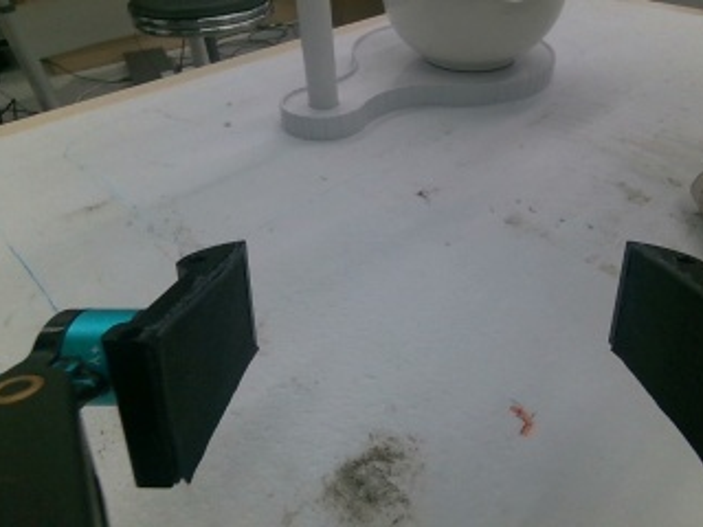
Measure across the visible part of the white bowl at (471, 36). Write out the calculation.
True size ~ 10.3 cm
Edge pixels: (400, 35), (543, 35)
Size in the image = 543 - 400 = 143 px
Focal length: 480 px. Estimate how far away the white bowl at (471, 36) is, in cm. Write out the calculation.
Depth = focal length * true size / size in the image = 480 * 10.3 / 143 = 34.6 cm
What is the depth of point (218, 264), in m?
0.089
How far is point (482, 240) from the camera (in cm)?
23.3
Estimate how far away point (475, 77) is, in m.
0.351
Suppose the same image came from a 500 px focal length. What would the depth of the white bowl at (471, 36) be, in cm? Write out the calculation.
Depth = focal length * true size / size in the image = 500 * 10.3 / 143 = 36.0 cm
